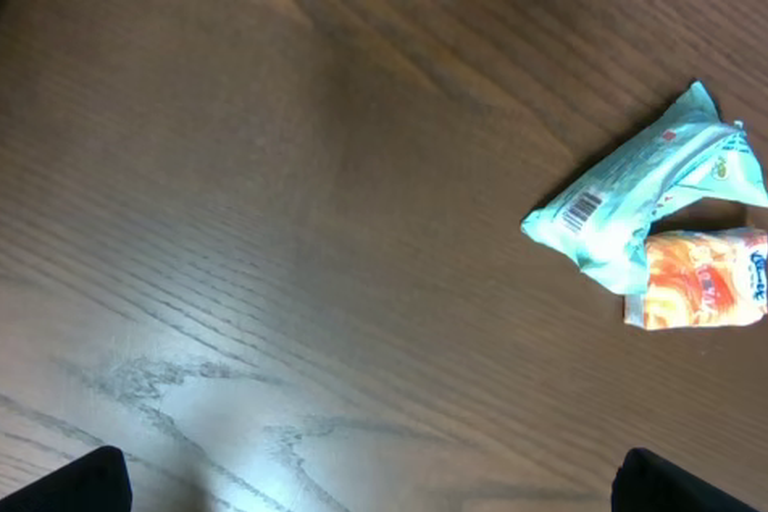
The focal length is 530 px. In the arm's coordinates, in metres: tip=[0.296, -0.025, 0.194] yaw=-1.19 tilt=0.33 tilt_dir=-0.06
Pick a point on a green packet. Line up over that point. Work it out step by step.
Green packet: at (686, 162)
Spot straight below the gripper: (315, 296)
Offset right in the picture ~ 0.183 m
Offset up in the picture ~ 0.074 m
Picture right, in the arm's axes = (cos(yaw), sin(yaw)) = (cos(-1.19), sin(-1.19)) = (0.372, -0.928)
Picture up, in the arm's axes = (-sin(yaw), cos(yaw)) = (0.928, 0.372)
Move = offset right * picture right + offset up * picture up = 0.183 * (0.372, -0.928) + 0.074 * (0.928, 0.372) = (0.137, -0.142) m
Target = tip + move = (0.296, -0.025) + (0.137, -0.142) = (0.433, -0.167) m
Length of the move = sqrt(0.137**2 + (-0.142)**2) = 0.197 m
Lined up before the move (within 0.02 m)? 0.197 >= 0.02, so no
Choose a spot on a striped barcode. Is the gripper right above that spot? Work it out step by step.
Striped barcode: at (586, 202)
Spot straight below the gripper: (315, 296)
Offset right in the picture ~ 0.142 m
Offset up in the picture ~ 0.054 m
Picture right, in the arm's axes = (cos(yaw), sin(yaw)) = (cos(-1.19), sin(-1.19)) = (0.372, -0.928)
Picture up, in the arm's axes = (-sin(yaw), cos(yaw)) = (0.928, 0.372)
Move = offset right * picture right + offset up * picture up = 0.142 * (0.372, -0.928) + 0.054 * (0.928, 0.372) = (0.103, -0.112) m
Target = tip + move = (0.296, -0.025) + (0.103, -0.112) = (0.399, -0.137) m
Length of the move = sqrt(0.103**2 + (-0.112)**2) = 0.152 m
Lined up (within 0.02 m)? 0.152 >= 0.02, so no
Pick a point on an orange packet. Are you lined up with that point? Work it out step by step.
Orange packet: at (709, 265)
Spot straight below the gripper: (315, 296)
Offset right in the picture ~ 0.216 m
Offset up in the picture ~ 0.021 m
Picture right, in the arm's axes = (cos(yaw), sin(yaw)) = (cos(-1.19), sin(-1.19)) = (0.372, -0.928)
Picture up, in the arm's axes = (-sin(yaw), cos(yaw)) = (0.928, 0.372)
Move = offset right * picture right + offset up * picture up = 0.216 * (0.372, -0.928) + 0.021 * (0.928, 0.372) = (0.100, -0.193) m
Target = tip + move = (0.296, -0.025) + (0.100, -0.193) = (0.396, -0.218) m
Length of the move = sqrt(0.100**2 + (-0.193)**2) = 0.217 m
Lined up (within 0.02 m)? 0.217 >= 0.02, so no
